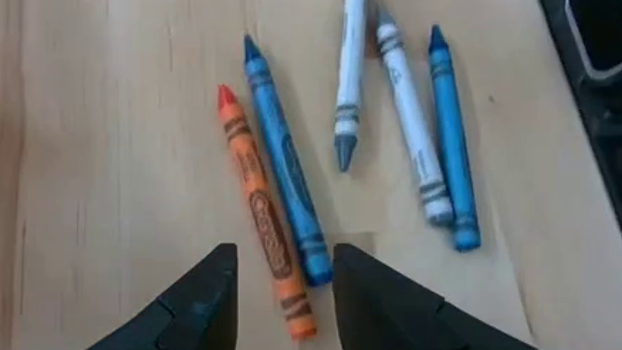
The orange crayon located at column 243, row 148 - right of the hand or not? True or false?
false
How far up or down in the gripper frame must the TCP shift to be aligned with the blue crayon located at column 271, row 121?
22 mm up
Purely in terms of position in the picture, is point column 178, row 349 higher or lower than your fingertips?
lower
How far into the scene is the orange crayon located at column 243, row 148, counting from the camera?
~156 mm
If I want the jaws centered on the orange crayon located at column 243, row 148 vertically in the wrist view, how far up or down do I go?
14 mm up
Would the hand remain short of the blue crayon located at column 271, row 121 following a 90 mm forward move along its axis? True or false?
false
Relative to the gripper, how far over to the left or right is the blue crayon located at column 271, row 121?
2 mm left
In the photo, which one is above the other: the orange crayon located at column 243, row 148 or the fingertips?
the orange crayon located at column 243, row 148
